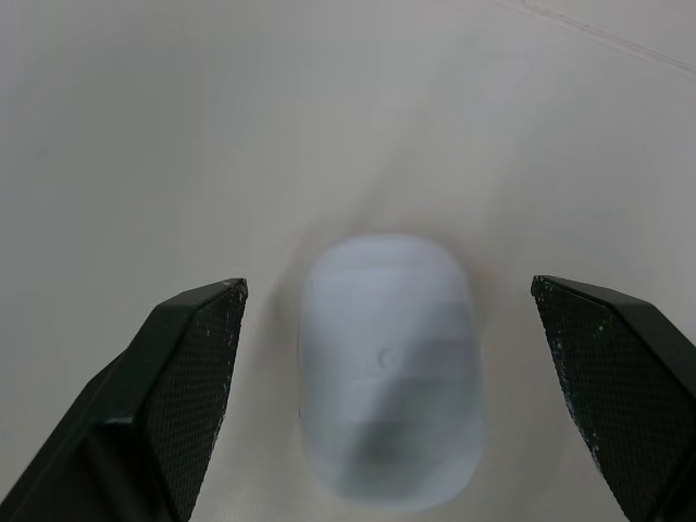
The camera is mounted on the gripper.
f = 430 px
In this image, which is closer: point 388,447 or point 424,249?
point 388,447
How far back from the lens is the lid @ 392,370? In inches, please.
I'd say 3.5 inches.
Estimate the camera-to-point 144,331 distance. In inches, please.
Depth: 2.6 inches.
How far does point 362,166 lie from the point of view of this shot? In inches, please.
The camera is 4.9 inches from point 362,166.
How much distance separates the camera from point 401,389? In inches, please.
Somewhere near 3.4 inches.
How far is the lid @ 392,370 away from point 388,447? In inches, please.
approx 0.6 inches
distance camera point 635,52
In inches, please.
5.5 inches from the camera.
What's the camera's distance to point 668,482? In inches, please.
Looks like 2.4 inches.
